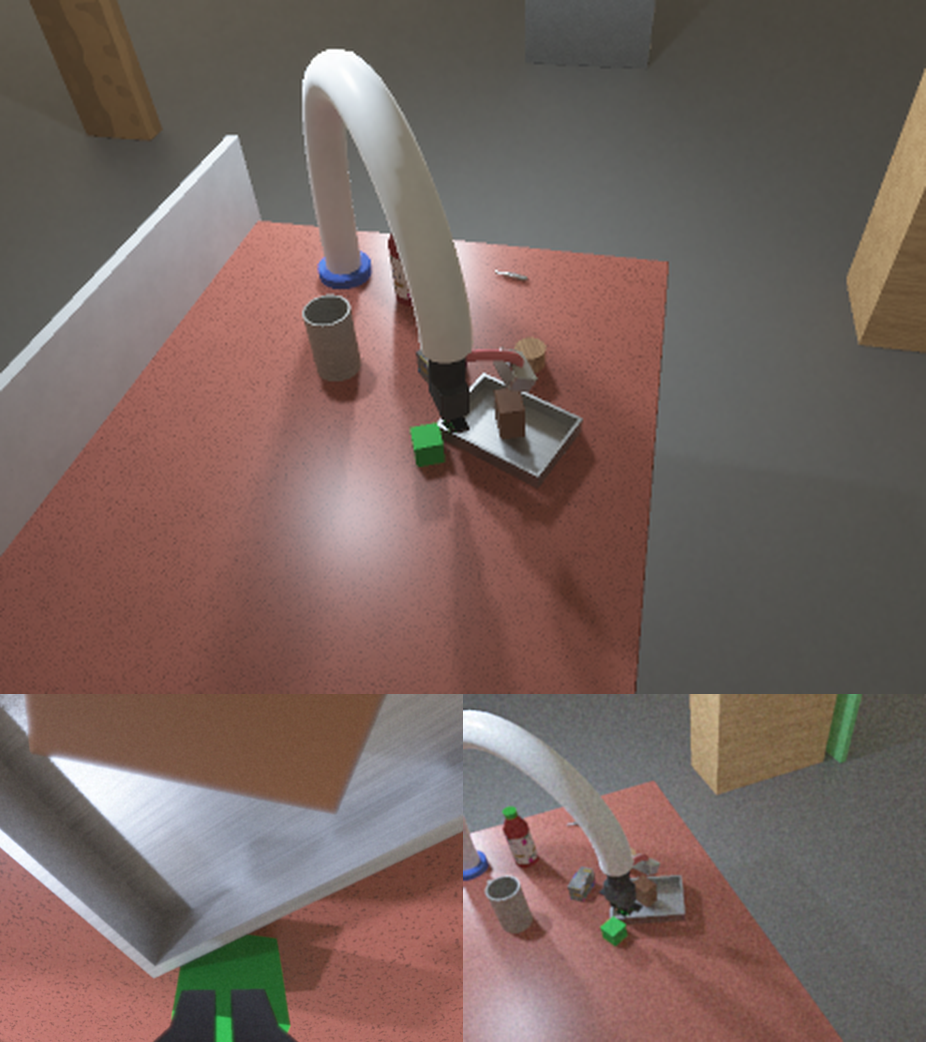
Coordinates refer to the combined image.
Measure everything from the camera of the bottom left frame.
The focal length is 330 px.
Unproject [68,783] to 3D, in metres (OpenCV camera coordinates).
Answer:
(-0.050, -0.026, 0.097)

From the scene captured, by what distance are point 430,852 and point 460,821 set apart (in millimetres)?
35

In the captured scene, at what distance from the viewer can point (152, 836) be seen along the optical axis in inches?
4.23

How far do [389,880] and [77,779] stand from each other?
110 mm

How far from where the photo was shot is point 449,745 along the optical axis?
0.09 meters

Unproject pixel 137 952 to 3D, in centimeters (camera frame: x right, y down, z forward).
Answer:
(-3.1, 2.8, 10.7)

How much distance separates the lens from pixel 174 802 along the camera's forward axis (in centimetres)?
10.1

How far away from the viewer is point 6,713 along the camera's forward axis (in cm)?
8.6

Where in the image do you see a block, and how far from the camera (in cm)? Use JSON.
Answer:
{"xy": [213, 705], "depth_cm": 3.9}

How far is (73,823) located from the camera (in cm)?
10.5

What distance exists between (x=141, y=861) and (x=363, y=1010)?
12.6 centimetres

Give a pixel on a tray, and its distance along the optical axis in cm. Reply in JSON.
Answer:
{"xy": [202, 842], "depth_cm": 10.9}

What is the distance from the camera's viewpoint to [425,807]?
90 mm

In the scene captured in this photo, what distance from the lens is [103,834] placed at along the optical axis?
0.352 feet

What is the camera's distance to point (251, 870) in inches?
4.53
